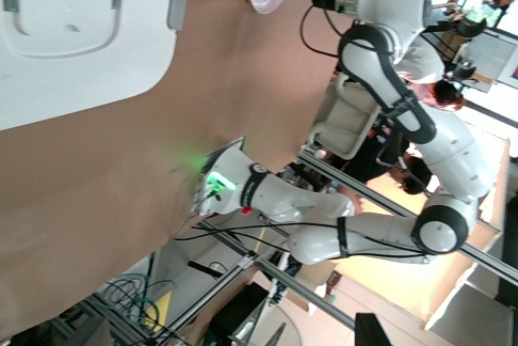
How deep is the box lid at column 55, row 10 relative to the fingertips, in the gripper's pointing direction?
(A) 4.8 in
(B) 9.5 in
B
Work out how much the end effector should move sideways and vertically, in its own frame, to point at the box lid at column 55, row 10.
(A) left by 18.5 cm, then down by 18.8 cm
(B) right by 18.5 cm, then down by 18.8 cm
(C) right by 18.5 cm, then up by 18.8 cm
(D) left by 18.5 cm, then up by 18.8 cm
D
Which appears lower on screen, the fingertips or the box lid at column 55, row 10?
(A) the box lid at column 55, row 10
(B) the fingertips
B
